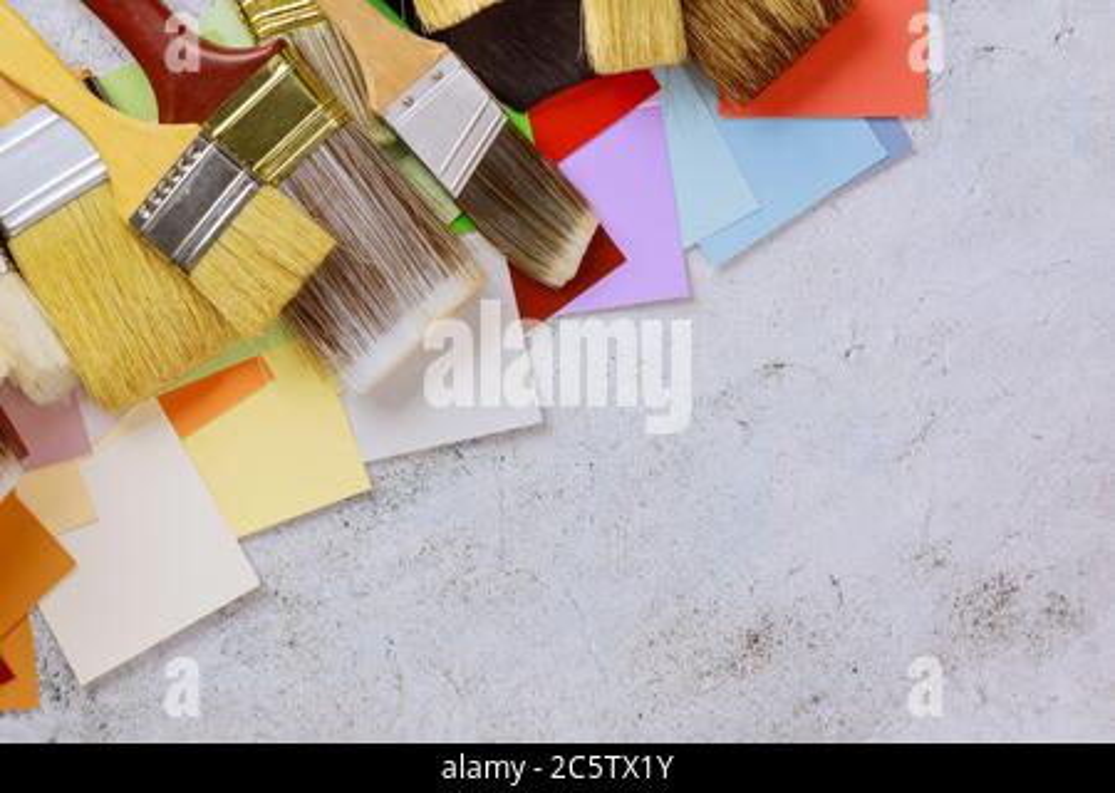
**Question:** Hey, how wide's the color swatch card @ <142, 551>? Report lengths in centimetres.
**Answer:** Approx. 8.7 cm.

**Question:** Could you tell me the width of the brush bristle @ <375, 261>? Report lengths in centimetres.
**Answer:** Approx. 7.7 cm.

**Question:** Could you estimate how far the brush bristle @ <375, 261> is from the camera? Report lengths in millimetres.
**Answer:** Approx. 861 mm.

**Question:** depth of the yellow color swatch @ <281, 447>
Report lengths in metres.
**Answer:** Approx. 0.903 m.

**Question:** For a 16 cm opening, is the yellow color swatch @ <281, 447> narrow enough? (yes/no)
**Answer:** Yes.

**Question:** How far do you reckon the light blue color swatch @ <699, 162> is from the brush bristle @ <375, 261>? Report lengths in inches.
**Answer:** Approx. 5.9 in.

